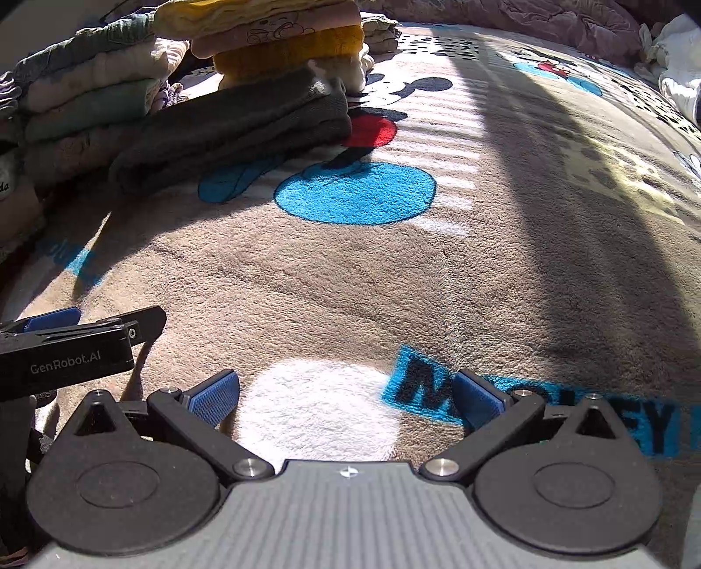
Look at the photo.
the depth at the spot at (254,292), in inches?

Close to 7.1 in.

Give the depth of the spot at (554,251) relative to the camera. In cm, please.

17.4 cm, roughly.

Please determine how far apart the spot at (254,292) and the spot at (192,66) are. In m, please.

They're about 0.995 m apart.

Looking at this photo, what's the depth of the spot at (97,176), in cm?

Depth: 32.7 cm.

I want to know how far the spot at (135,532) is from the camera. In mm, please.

It's about 33 mm away.

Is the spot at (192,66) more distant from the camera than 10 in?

Yes

